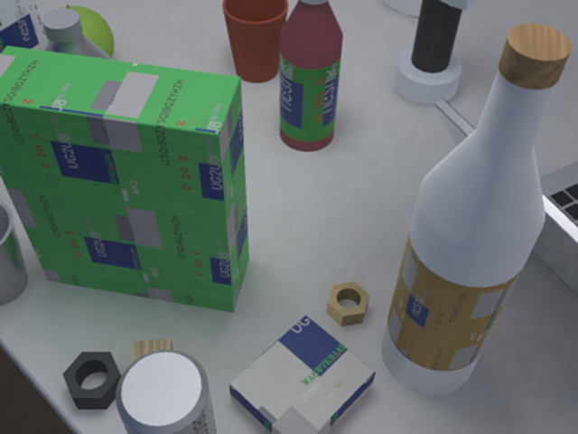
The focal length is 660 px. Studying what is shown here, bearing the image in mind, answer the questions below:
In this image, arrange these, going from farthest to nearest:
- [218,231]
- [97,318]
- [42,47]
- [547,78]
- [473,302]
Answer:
[42,47] → [97,318] → [218,231] → [473,302] → [547,78]

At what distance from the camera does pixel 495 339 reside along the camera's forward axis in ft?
1.82

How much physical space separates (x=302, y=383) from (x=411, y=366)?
0.08 meters

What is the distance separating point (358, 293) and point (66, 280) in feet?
0.83

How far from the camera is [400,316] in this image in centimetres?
47.6

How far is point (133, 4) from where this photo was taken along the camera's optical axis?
2.847 feet

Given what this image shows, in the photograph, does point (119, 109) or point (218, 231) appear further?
point (218, 231)

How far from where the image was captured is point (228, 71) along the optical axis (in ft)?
2.56

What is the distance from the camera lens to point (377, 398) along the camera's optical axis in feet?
1.70

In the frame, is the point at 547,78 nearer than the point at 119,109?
Yes

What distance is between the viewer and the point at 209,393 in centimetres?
38.2

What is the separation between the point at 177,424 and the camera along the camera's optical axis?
1.195 ft

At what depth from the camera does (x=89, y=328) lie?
1.815ft

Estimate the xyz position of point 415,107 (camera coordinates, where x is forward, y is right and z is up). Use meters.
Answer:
(0.744, 0.143, 0.123)

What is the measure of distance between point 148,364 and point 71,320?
200 millimetres

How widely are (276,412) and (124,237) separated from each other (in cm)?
17.6

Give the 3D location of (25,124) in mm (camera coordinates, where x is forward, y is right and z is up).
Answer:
(434, -173, 61)

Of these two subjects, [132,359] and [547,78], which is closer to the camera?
[547,78]

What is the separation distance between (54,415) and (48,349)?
696 mm

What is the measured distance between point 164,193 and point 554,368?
342mm

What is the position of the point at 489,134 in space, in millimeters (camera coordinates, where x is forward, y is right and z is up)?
(349, 106, 44)

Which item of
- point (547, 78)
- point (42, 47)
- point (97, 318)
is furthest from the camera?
point (42, 47)

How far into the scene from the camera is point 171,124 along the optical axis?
1.356ft
